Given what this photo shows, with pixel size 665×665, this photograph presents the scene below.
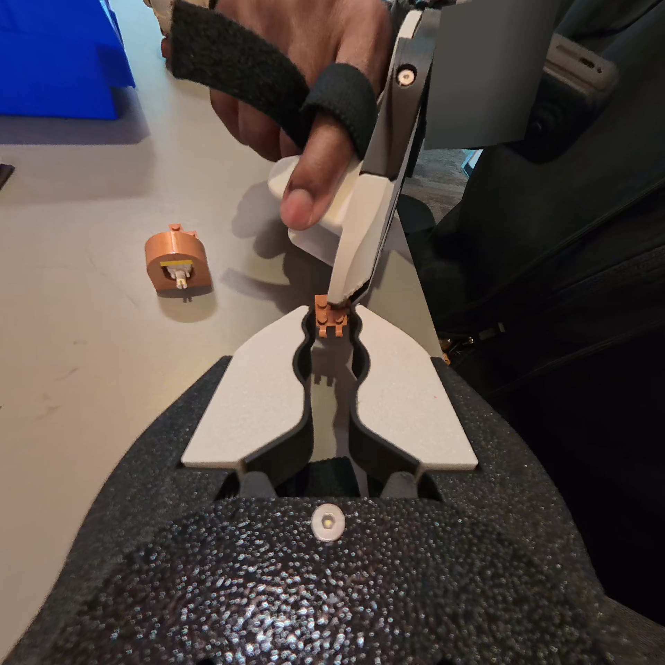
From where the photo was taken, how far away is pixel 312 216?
120 millimetres

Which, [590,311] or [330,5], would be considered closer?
[330,5]

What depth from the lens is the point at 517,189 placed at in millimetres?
210

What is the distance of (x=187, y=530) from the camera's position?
0.05 metres

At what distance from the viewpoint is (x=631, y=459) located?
15.5 cm

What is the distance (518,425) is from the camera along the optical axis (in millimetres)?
210

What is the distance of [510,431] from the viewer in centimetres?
7.0

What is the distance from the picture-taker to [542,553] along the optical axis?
49mm

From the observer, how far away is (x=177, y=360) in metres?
0.16

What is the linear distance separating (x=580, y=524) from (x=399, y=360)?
0.22 meters

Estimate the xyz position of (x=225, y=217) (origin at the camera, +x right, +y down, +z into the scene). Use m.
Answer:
(-0.082, -0.089, 0.214)

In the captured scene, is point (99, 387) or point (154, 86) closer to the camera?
point (99, 387)

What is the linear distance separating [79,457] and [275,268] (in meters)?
0.15

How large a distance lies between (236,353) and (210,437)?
33 millimetres

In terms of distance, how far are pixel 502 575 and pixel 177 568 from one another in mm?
51

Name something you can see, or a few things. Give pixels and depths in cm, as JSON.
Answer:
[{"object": "pale table", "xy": [90, 360], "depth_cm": 14.5}, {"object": "blue bin", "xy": [54, 57], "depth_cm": 18.6}]

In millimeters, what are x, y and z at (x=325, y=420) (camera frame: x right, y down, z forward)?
(-4, 51, 163)

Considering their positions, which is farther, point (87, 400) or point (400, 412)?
point (87, 400)
